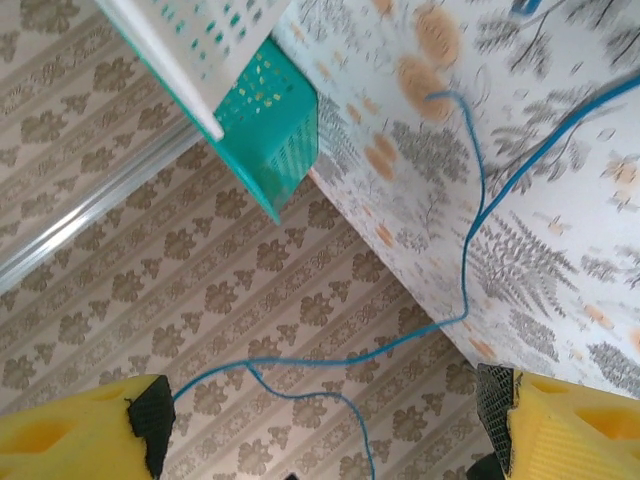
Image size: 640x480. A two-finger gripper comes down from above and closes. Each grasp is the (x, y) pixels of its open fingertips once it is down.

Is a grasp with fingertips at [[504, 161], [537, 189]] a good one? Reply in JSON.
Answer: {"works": true}

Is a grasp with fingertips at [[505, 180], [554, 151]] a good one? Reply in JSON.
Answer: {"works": false, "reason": "slips"}

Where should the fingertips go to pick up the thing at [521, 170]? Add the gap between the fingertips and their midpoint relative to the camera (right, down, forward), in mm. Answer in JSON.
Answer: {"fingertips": [[508, 145], [551, 183]], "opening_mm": 26, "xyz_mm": [97, -35, 181]}

